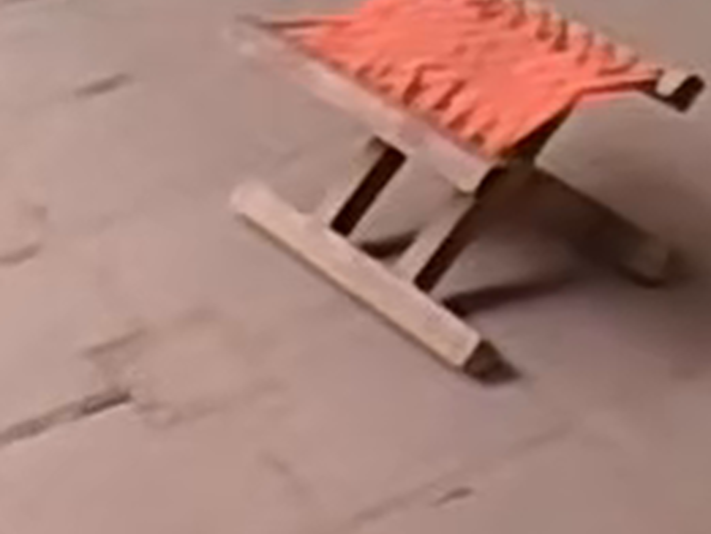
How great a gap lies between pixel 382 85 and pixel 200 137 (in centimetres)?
30.1

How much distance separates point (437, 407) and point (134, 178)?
0.40 metres

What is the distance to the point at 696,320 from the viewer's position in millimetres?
1601

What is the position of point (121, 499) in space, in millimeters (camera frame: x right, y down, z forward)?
(-164, 164, 1427)

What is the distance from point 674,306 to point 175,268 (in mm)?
393

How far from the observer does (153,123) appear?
182.6 centimetres

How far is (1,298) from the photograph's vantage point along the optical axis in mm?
1633

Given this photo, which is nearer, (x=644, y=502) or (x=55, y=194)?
(x=644, y=502)

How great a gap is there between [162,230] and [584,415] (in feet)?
1.32

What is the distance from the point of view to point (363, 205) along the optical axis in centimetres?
162.6

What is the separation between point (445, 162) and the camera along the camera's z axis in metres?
1.49

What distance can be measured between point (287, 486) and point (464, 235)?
0.864 feet

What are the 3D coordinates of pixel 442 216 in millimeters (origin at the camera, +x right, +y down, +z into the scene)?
(65, -39, 1574)

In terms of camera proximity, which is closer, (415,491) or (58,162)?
(415,491)

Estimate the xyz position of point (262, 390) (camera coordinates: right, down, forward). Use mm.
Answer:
(-69, 93, 1529)

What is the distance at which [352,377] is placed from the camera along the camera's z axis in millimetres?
1536

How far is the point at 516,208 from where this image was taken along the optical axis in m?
1.63

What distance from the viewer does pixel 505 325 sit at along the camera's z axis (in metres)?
1.57

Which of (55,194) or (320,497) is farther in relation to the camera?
(55,194)

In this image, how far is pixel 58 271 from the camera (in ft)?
5.46

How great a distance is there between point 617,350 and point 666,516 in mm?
174
